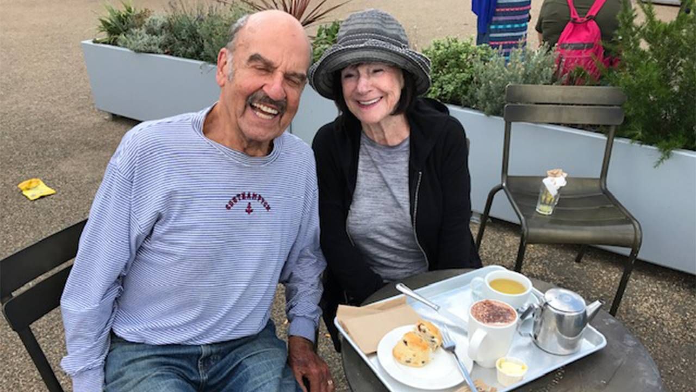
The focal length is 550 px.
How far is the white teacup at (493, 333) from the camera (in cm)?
135.4
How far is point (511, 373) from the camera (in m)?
1.351
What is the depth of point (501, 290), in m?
1.538
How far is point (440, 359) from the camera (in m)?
1.372
